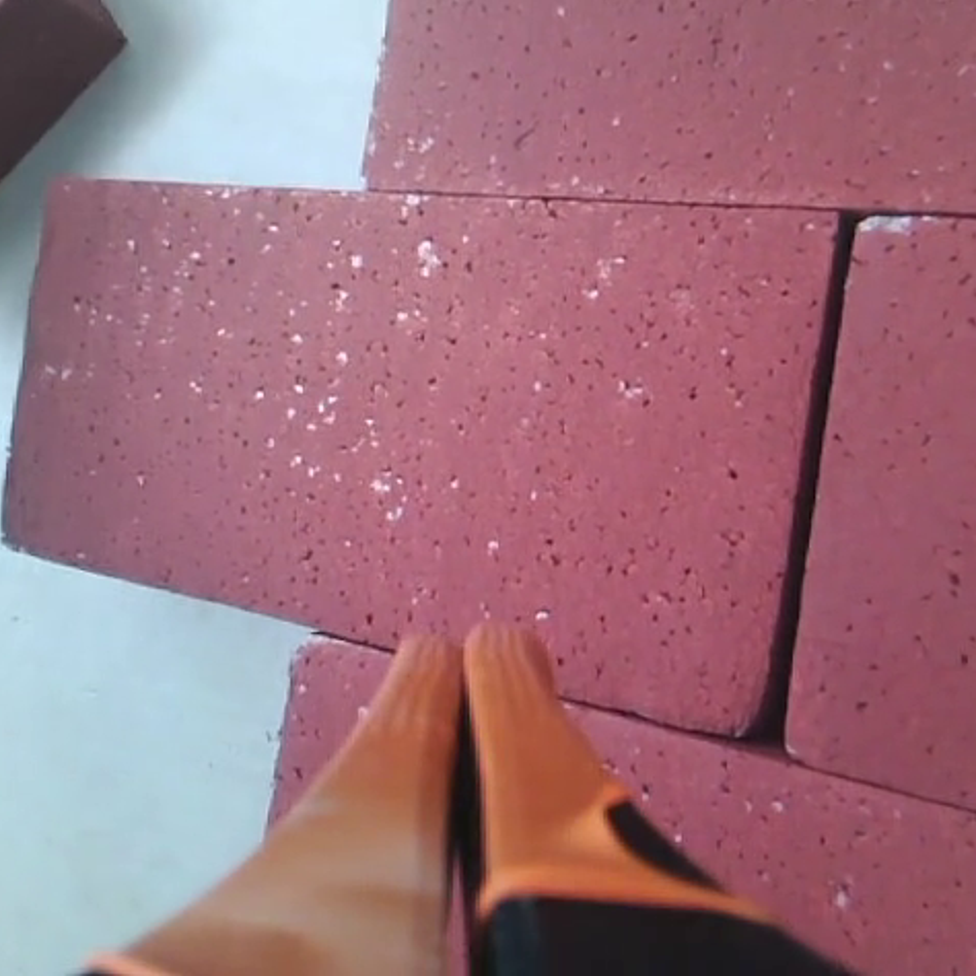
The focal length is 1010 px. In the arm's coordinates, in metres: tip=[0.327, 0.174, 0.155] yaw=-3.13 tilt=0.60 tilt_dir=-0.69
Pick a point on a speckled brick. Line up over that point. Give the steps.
Speckled brick: at (962, 676)
Spot straight below the gripper: (706, 594)
Gap right in the picture: about 0.051 m
Gap up in the picture: about -0.013 m
Picture right, in the arm's axes = (cos(yaw), sin(yaw)) = (cos(-3.13), sin(-3.13)) = (-1.000, -0.012)
Picture up, in the arm's axes = (-sin(yaw), cos(yaw)) = (0.012, -1.000)
Move = gap right * picture right + gap up * picture up = 0.051 * (-1.000, -0.012) + (-0.013) * (0.012, -1.000) = (-0.051, 0.012) m
Goal = tip + move = (0.327, 0.174) + (-0.051, 0.012) = (0.276, 0.186) m
Distance to move = sqrt((-0.051)^2 + 0.012^2) = 0.052 m
Already lined up (within 0.02 m)? 0.052 >= 0.02, so no
